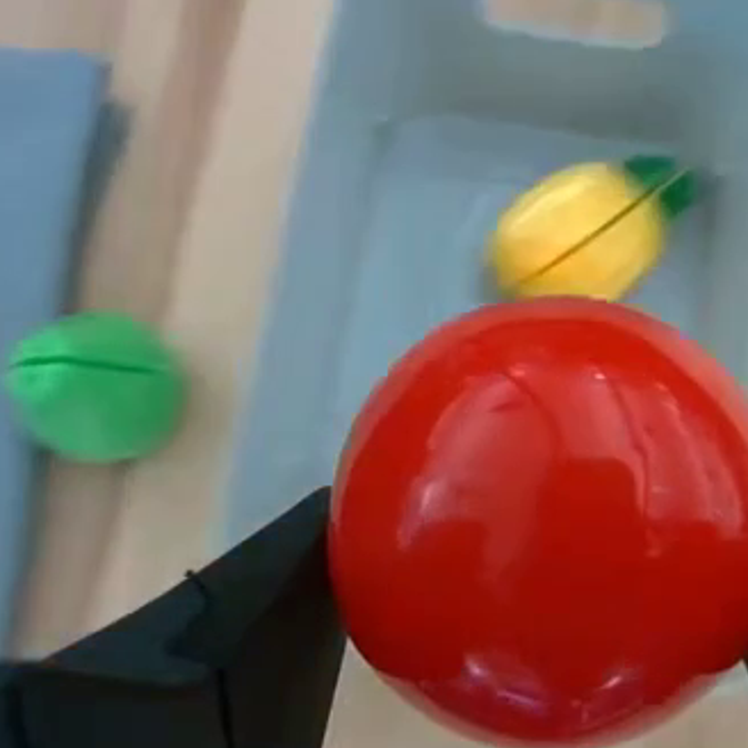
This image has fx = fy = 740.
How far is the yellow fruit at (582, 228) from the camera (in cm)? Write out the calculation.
Real span ≈ 5.9 cm
Endpoints: (496, 228), (669, 228)
Span in the image = 669 - 496 = 173 px
Distance = focal length · real span / span in the image = 740 · 5.9 / 173 = 25.2 cm
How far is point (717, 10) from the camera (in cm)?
21.8
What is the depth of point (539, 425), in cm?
7.4
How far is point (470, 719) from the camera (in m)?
0.081
